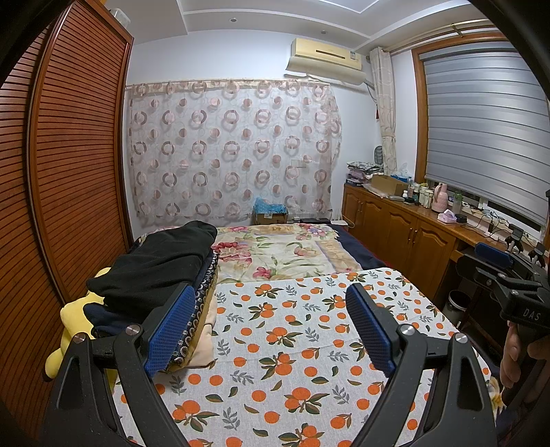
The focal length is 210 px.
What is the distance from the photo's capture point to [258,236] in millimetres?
1357

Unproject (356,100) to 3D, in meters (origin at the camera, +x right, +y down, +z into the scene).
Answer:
(0.945, -1.448, 1.881)

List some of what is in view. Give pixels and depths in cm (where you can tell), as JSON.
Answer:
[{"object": "orange-print cloth", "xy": [309, 344], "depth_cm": 33.6}, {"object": "yellow soft toy", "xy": [74, 320]}]

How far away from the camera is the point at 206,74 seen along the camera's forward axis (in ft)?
5.094

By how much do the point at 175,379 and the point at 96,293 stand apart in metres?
0.181

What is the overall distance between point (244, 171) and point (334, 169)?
0.945 m

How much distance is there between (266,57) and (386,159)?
1.584m

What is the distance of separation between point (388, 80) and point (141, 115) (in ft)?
8.224

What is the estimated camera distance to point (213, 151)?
1.861 meters

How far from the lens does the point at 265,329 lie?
36.8 centimetres

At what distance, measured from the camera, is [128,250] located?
108.6 cm

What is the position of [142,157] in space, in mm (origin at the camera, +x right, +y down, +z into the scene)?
(-1244, -720, 1718)

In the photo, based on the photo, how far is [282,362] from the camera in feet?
0.988

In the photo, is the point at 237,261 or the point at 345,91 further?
the point at 345,91

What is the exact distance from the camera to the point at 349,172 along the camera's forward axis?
212.6 cm

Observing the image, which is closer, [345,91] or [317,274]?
[317,274]

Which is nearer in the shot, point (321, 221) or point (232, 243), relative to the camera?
point (232, 243)

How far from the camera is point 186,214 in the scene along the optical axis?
79.52 inches
